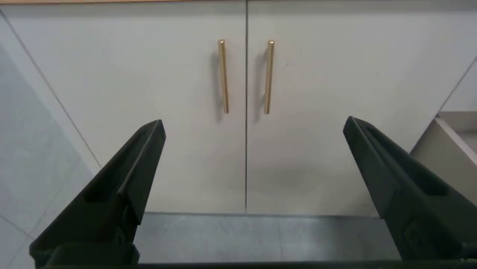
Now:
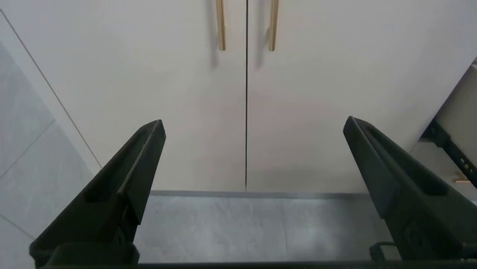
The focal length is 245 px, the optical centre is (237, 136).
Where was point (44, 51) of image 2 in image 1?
[76, 109]
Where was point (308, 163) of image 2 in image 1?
[300, 192]
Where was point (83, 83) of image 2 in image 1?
[107, 131]
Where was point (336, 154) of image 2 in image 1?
[325, 185]
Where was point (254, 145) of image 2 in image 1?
[253, 179]
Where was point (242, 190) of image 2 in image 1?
[242, 211]
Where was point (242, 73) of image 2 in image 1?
[242, 126]
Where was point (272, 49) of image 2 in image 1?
[267, 113]
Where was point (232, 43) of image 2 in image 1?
[234, 105]
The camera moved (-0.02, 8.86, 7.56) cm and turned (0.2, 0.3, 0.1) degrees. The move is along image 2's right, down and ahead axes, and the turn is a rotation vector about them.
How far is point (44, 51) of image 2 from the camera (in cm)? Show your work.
Match in image 1: (76, 109)
Lens distortion: small
Corrected for the turn = (76, 109) rotated by (-0.2, -0.3, -0.1) degrees = (74, 110)
Disparity in y = 110 - 51 = 59 px
Pixels from centre = 110 - 136 = -26 px
Depth = (focal length * move down - pixels from centre * move ahead) / disparity = (245 * 8.86 - (-26) * 7.56) / 59 = (2170.7 - (-196.56)) / 59 = 2367.26 / 59 = 40.1 cm
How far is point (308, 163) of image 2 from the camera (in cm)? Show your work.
Match in image 1: (300, 192)
Lens distortion: small
Corrected for the turn = (300, 192) rotated by (-0.2, -0.3, -0.1) degrees = (299, 193)
Disparity in y = 193 - 163 = 30 px
Pixels from centre = 193 - 136 = 57 px
Depth = (focal length * move down - pixels from centre * move ahead) / disparity = (245 * 8.86 - 57 * 7.56) / 30 = (2170.7 - 430.92) / 30 = 1739.78 / 30 = 58.0 cm
